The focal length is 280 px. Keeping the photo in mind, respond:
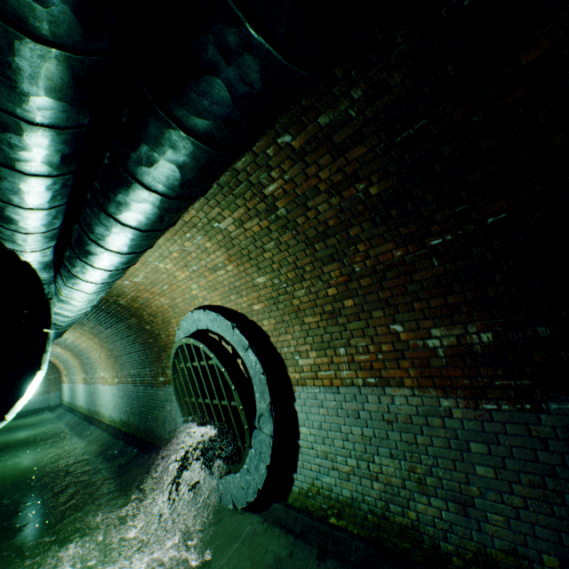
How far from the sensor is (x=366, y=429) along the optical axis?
3.26 m

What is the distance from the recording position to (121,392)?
10.9 meters

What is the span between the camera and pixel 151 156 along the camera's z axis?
1365mm

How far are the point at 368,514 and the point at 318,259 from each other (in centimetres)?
295

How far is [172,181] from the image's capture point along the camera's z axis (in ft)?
4.92

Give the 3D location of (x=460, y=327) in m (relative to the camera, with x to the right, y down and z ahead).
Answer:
(1.58, 0.39, 2.55)

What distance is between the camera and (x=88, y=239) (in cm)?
224

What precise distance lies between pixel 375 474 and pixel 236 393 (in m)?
2.13

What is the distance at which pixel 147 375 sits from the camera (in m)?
8.70

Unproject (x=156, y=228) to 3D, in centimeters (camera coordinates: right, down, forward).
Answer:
(-91, -40, 201)

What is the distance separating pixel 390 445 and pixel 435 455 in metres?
0.45

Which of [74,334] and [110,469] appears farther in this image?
[74,334]

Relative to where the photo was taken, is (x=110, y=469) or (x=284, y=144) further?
(x=110, y=469)

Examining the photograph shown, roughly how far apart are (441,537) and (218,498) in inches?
149

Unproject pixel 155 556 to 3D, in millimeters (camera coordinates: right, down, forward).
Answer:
(-1957, 4110, 4305)

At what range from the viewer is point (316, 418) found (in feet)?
12.5

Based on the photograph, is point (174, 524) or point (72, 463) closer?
point (174, 524)

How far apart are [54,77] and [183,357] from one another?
16.3 ft

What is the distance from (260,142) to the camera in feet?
8.32

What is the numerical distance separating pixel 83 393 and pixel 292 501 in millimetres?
18135

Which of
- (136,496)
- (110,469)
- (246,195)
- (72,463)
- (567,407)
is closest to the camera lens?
(567,407)

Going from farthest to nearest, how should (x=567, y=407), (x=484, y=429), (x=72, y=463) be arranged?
(x=72, y=463) → (x=484, y=429) → (x=567, y=407)

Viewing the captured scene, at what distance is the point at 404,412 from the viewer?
2.95m
